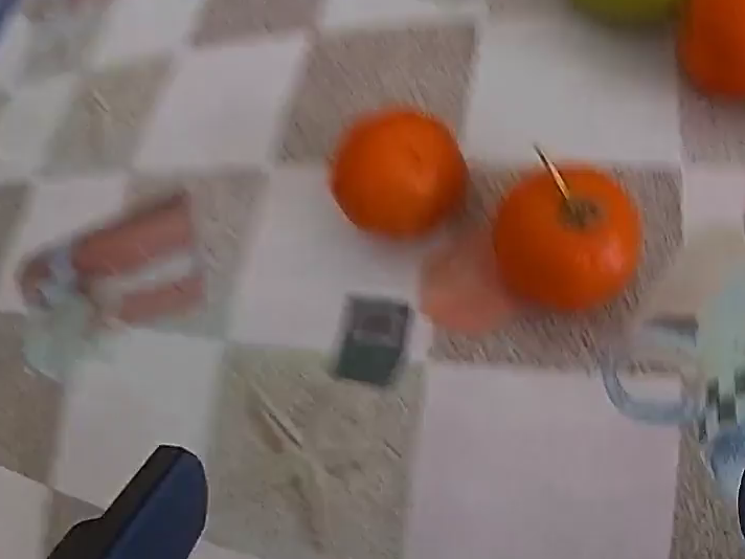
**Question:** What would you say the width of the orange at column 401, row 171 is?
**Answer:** The orange at column 401, row 171: about 3.8 centimeters.

